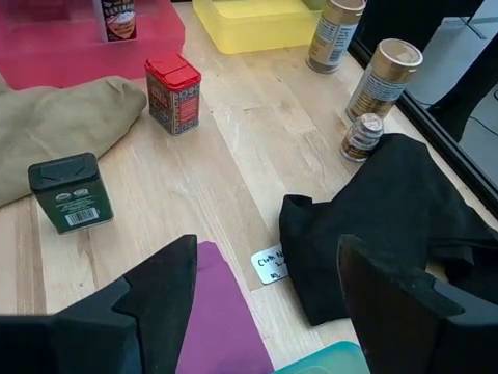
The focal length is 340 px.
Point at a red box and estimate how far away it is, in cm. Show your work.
Position in the image: (172, 76)
Edges: (171, 54), (178, 134)
Apparent span = sqrt((178 - 171)^2 + (134 - 54)^2) = 80 px
Actual span ≈ 9.8 cm
Depth = focal length * actual span / apparent span = 340 * 9.8 / 80 = 41.7 cm
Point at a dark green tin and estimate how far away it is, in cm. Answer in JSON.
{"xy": [65, 183], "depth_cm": 29.5}
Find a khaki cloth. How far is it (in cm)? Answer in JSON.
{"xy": [3, 129], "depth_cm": 39.0}
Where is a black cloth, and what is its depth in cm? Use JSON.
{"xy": [400, 207], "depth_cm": 38.2}
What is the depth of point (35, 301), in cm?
31.1
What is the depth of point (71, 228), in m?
0.35
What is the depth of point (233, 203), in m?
0.40
